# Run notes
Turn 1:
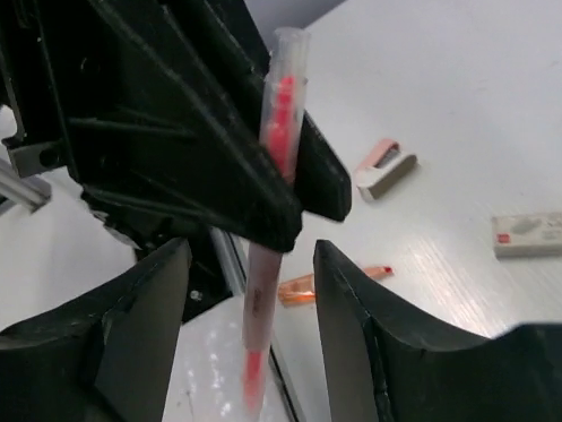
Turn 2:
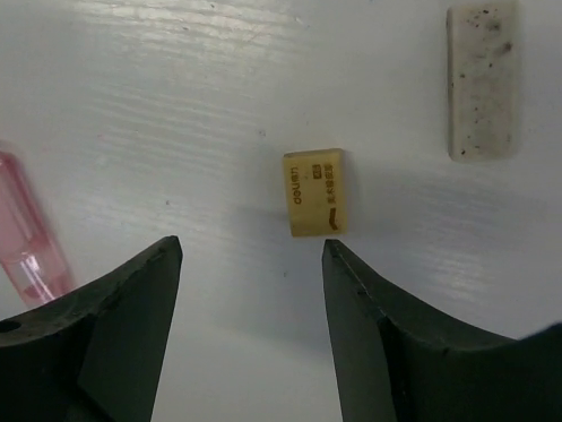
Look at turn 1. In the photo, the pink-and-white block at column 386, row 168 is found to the right of the gripper.
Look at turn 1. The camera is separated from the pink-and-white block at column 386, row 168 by 44.0 cm.
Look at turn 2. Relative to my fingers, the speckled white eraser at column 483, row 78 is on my right.
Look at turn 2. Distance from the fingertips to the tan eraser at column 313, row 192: 3.7 cm.
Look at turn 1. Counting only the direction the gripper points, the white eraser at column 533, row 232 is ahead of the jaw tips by 12.4 cm.
